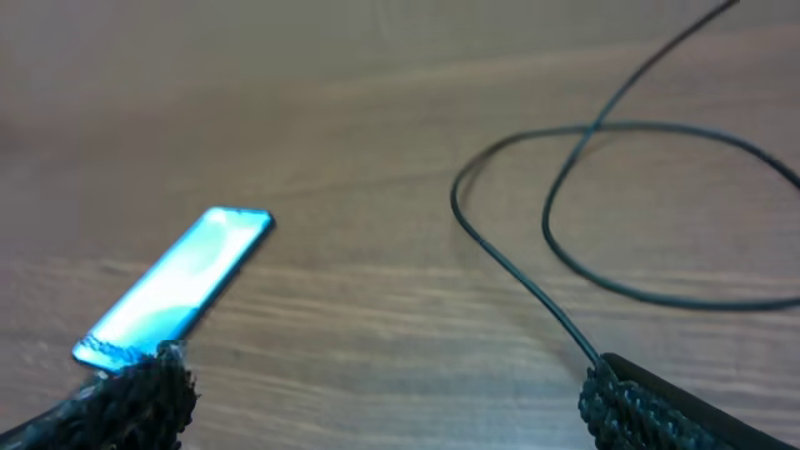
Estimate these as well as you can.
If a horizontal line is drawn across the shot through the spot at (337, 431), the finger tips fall above it.
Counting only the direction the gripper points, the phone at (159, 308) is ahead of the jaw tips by 17 cm.
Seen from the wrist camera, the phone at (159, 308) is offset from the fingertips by 17 cm left.
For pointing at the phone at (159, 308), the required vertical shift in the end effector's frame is down.
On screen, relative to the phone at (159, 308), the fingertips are lower.
